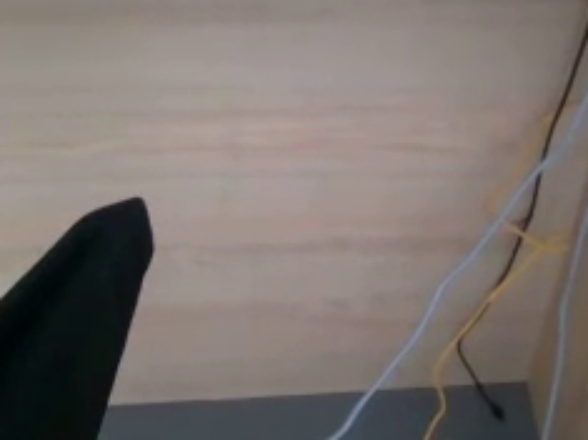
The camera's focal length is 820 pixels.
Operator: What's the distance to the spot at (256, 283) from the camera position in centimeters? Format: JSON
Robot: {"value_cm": 103.1}
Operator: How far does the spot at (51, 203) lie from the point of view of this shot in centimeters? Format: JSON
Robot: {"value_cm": 93.5}
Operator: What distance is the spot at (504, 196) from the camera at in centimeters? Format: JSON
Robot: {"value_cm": 92.8}
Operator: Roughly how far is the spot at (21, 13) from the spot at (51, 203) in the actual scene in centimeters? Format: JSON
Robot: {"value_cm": 22.8}
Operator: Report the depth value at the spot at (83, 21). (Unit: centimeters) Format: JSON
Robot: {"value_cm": 78.4}
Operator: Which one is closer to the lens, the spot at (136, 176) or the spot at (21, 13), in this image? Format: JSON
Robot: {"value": "spot at (21, 13)"}
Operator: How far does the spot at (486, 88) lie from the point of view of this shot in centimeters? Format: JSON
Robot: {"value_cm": 82.8}
